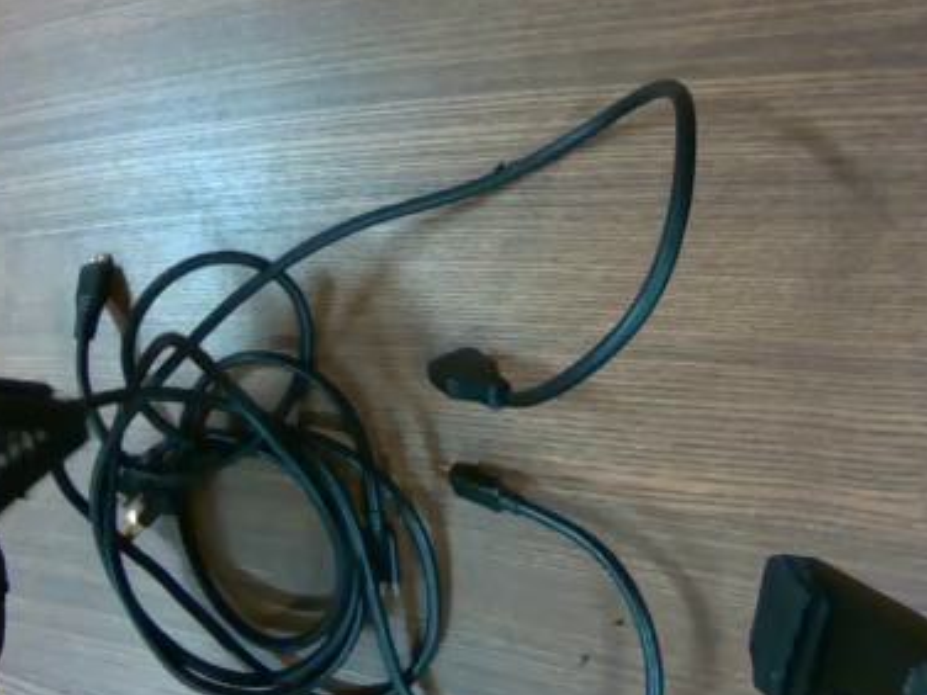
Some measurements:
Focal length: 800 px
1. Along the viewing direction, how far away is the plug at 462,373? Tell me briefly.
About 303 millimetres.
2. Tell me whether the jaws would still fall short of the connector at 94,279 once pushed 100 millimetres along their axis. Yes or no?
yes
3. Determine the left-right offset of the plug at 462,373 from the fingertips. Tell me briefly.
It's 25 millimetres to the right.
4. Is the connector at 94,279 right of the gripper or left of it? Tell me briefly.
Left!
